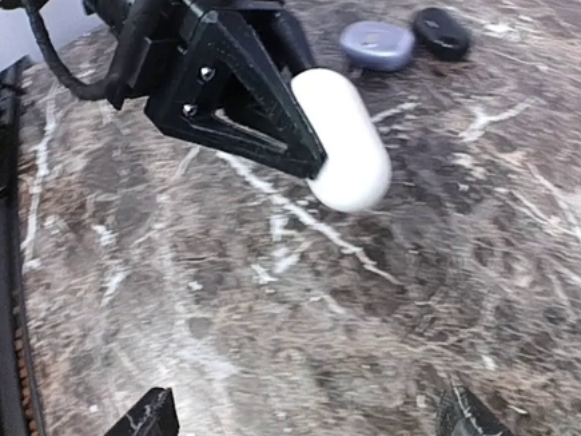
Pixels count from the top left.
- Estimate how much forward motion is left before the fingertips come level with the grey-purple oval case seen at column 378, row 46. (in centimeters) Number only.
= 30.5
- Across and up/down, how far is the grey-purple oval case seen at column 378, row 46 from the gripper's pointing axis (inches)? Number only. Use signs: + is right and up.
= 2.3, 1.2
